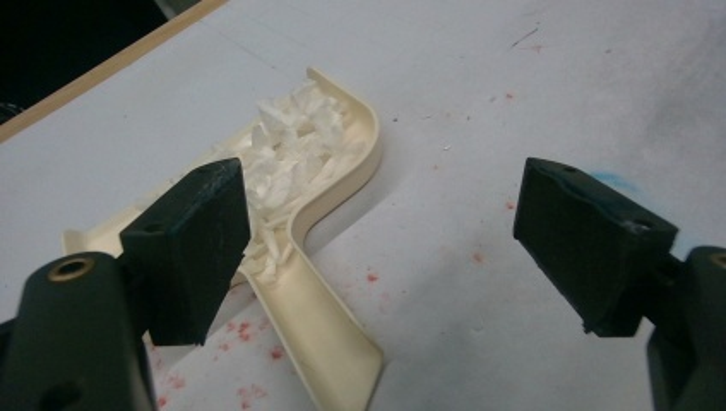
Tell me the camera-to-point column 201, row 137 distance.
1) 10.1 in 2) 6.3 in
1) 10.1 in
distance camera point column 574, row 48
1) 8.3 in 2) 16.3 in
1) 8.3 in
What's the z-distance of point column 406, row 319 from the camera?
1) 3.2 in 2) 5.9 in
2) 5.9 in
